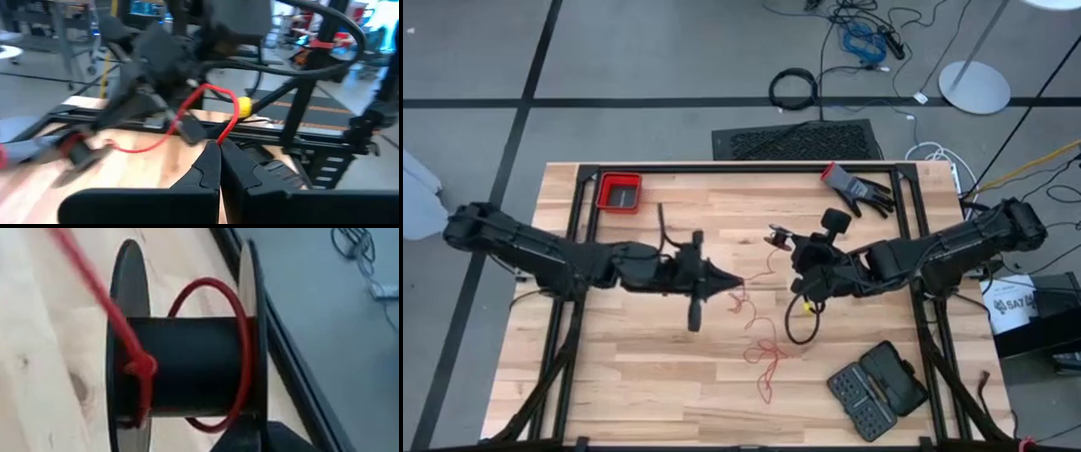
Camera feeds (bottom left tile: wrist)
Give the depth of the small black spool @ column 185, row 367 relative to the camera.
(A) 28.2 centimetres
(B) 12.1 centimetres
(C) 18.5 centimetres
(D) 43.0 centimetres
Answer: (B) 12.1 centimetres
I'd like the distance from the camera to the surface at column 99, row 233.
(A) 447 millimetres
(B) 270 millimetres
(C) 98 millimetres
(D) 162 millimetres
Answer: (A) 447 millimetres
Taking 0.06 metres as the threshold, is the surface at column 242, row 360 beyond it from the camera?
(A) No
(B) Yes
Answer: (B) Yes
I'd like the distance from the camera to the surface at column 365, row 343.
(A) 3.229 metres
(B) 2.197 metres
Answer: (B) 2.197 metres
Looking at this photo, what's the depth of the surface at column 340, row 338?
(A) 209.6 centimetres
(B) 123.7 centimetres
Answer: (A) 209.6 centimetres
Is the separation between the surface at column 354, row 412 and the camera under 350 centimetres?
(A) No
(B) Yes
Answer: (B) Yes
